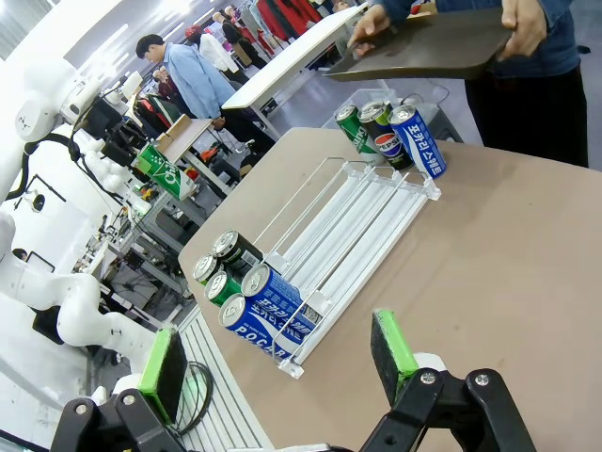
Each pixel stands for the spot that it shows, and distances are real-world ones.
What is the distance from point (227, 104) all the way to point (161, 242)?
1.30 m

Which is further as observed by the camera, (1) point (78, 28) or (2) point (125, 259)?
(1) point (78, 28)

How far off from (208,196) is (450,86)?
257.3 centimetres

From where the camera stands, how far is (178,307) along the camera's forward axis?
9.194 ft

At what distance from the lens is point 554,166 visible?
0.41m

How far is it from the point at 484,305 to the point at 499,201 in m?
0.17

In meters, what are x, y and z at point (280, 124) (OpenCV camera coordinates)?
(-0.233, -1.239, 3.740)

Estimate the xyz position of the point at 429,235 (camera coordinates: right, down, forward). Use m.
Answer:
(0.196, 0.003, 0.500)

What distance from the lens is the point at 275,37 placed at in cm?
376.2

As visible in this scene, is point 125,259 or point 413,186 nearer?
point 413,186

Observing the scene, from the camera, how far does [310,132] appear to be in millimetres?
1018

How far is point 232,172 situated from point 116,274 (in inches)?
60.63

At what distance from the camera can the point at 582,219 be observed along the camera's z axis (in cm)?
33.8

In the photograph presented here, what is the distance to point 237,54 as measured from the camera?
3.88 m

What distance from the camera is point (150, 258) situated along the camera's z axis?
2.85 m

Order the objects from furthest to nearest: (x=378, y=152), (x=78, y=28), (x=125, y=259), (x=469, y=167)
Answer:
(x=78, y=28) → (x=125, y=259) → (x=378, y=152) → (x=469, y=167)

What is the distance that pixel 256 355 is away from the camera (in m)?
0.58

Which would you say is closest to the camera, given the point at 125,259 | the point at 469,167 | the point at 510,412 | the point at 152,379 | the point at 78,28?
the point at 510,412

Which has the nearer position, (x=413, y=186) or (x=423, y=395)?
(x=423, y=395)

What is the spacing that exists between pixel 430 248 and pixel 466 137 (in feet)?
5.53

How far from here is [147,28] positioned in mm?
3637

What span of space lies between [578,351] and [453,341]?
0.524 ft

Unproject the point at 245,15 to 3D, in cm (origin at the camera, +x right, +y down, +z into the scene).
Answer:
(-70.3, -272.8, 362.5)
